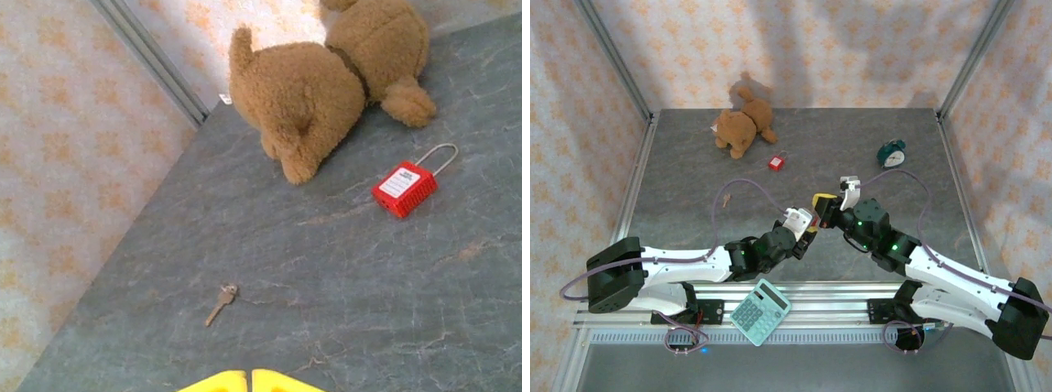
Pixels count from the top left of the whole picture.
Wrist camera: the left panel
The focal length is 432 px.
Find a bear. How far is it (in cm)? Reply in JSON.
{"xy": [319, 74], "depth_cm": 46.5}
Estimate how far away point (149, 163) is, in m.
0.838
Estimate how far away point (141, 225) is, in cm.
70.5
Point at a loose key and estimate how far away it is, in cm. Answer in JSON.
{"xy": [222, 301], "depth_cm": 46.5}
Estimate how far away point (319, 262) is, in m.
0.422
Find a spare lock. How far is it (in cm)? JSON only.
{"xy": [405, 187], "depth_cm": 39.1}
